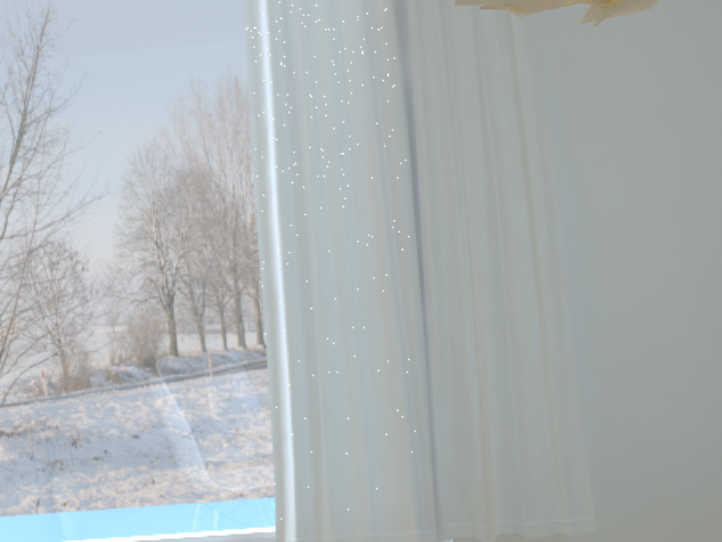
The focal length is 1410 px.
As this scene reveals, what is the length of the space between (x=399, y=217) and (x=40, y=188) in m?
0.95

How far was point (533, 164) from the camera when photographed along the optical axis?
11.6 feet

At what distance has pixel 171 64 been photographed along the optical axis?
12.0ft

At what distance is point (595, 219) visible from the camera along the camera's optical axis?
3.61 m

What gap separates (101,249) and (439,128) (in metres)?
0.93

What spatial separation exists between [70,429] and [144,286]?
0.43m

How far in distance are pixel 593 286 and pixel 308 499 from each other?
89 centimetres

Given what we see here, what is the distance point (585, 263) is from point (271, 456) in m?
0.94

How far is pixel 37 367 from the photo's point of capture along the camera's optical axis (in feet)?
12.0

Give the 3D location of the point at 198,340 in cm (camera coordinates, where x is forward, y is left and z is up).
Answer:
(368, 43, -18)

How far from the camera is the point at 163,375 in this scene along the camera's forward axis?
3678 mm

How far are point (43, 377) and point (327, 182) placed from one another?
3.01ft

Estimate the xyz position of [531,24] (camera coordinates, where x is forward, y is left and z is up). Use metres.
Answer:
(3.53, -0.41, 0.60)

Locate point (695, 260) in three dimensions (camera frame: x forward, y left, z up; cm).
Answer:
(363, -83, 3)

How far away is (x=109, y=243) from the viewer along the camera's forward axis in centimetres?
366

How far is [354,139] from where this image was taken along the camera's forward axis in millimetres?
3501

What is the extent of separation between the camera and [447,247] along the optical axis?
3.53 m

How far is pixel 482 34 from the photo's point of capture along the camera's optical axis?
3.54 meters
